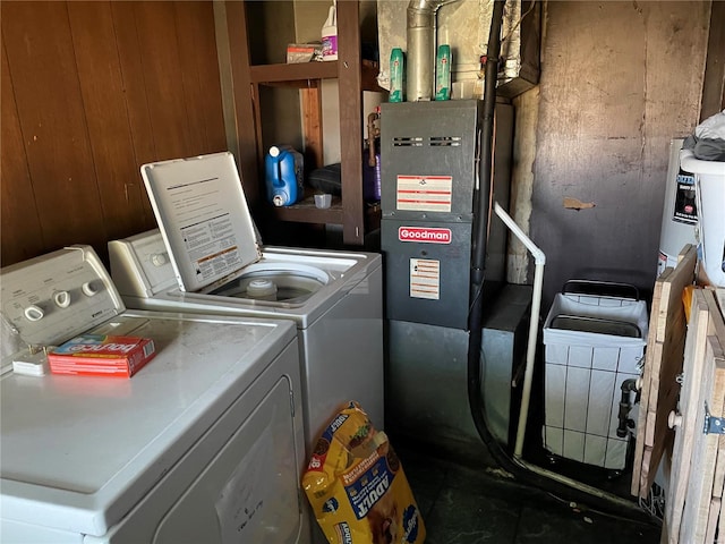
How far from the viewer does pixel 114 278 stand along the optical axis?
1.67 meters

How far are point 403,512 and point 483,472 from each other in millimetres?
643

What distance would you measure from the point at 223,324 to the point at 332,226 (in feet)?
3.70

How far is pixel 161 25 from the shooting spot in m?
1.94

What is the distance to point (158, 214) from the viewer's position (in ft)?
5.51

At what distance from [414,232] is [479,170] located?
0.33 m

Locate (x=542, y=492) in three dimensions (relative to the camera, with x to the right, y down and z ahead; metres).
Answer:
(0.71, 0.87, 2.12)

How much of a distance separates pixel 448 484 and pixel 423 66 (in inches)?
64.1

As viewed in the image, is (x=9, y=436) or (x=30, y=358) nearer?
(x=9, y=436)

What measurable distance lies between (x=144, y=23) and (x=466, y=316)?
156 centimetres

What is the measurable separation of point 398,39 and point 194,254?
1094 mm

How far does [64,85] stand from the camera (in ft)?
5.22

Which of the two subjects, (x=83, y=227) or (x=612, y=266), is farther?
(x=612, y=266)

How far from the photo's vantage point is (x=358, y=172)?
2.11 meters

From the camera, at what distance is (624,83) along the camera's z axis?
2348 millimetres

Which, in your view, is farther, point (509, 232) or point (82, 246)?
point (509, 232)

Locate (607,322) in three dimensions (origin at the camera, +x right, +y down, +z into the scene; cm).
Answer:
(103, 21, 226)

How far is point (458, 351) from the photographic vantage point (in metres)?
2.15

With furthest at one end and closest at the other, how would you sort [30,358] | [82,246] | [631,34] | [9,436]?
[631,34] > [82,246] > [30,358] > [9,436]

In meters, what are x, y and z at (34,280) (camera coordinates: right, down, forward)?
(-0.82, 0.02, 1.34)

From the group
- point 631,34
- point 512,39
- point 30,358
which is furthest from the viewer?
point 631,34

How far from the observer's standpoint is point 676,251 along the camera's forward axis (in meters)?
2.05

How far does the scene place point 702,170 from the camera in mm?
1099
